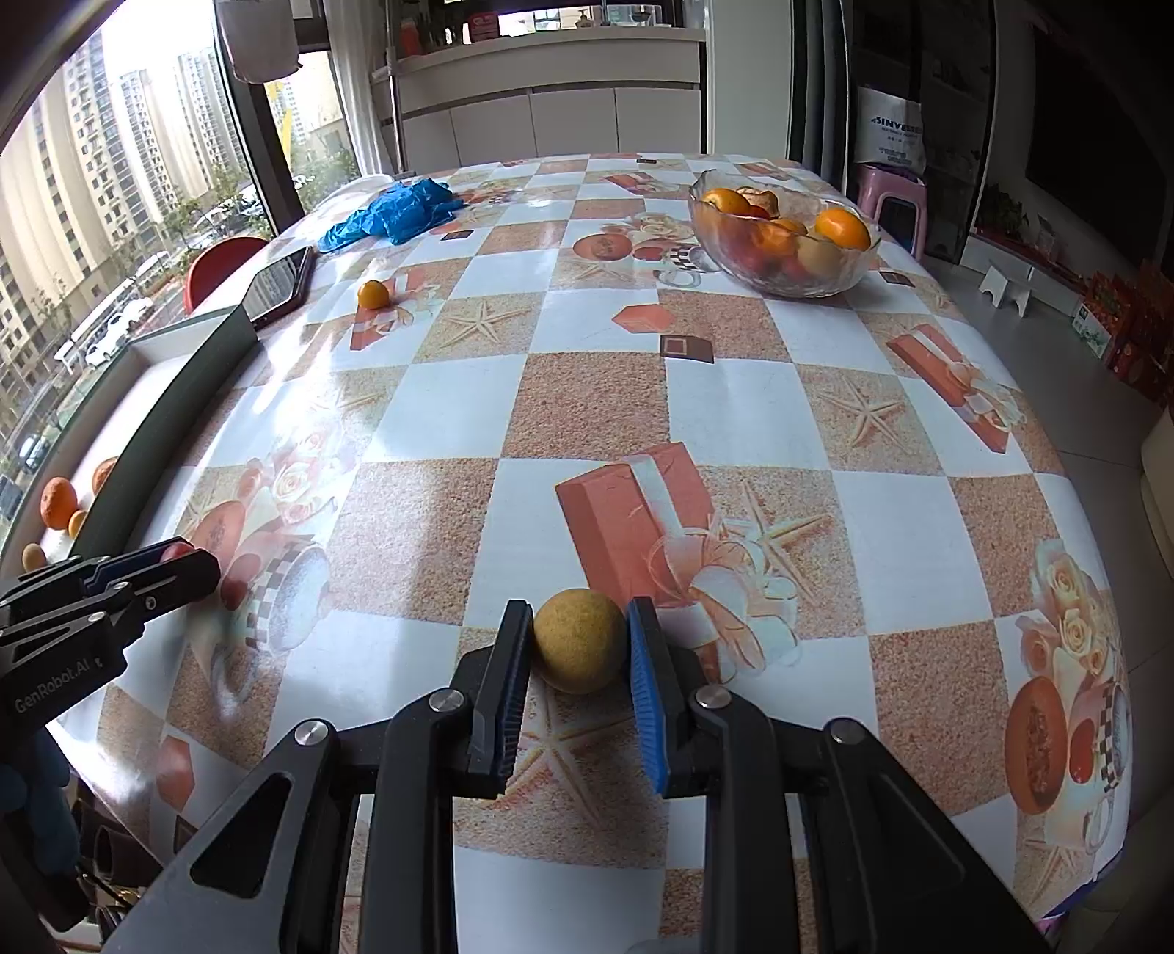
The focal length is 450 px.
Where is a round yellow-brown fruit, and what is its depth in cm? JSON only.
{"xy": [580, 634], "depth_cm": 10.7}
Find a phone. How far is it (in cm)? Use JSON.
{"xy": [279, 286], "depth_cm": 31.2}
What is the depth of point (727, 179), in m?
0.246
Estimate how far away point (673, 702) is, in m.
0.078
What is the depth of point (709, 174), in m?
0.239
